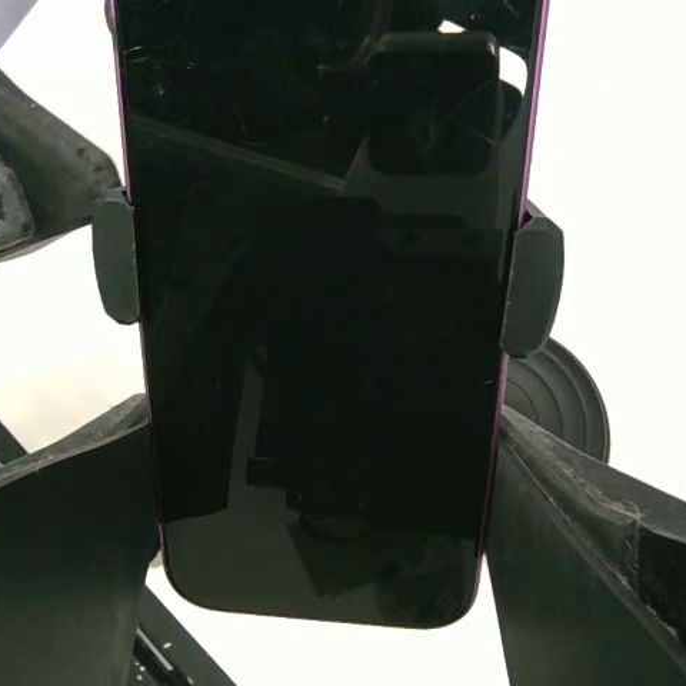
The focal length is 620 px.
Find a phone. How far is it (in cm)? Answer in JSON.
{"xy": [329, 115], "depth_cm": 10.0}
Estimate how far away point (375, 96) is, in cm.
9.9
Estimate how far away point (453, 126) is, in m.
0.099
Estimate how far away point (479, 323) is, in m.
0.109
